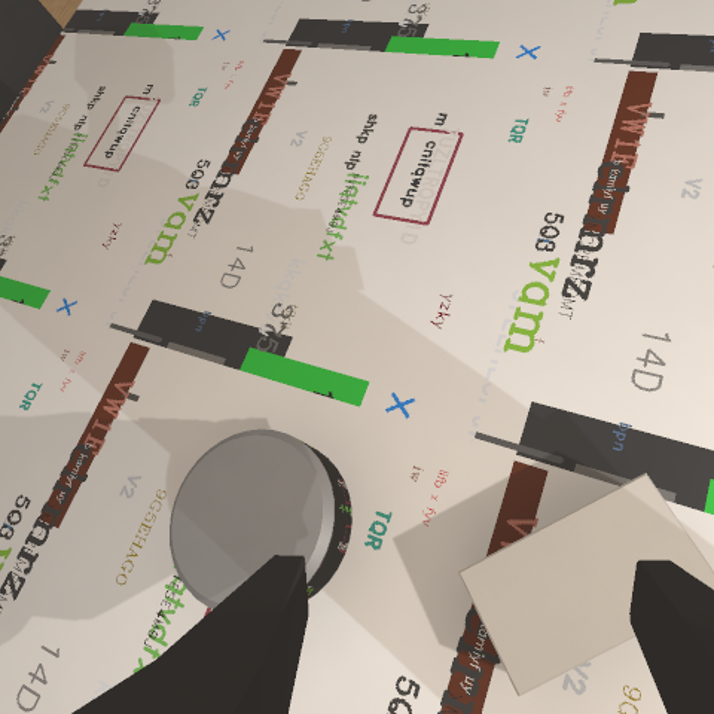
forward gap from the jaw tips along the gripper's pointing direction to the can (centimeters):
13.1
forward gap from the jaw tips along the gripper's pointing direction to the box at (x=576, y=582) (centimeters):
8.7
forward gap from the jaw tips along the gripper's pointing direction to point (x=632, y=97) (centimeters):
27.9
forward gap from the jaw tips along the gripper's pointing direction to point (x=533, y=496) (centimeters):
14.5
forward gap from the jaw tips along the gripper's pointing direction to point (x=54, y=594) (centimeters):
15.5
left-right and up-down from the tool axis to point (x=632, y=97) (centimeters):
right: 11.9; up: 12.4
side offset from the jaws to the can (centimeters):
left: 8.3
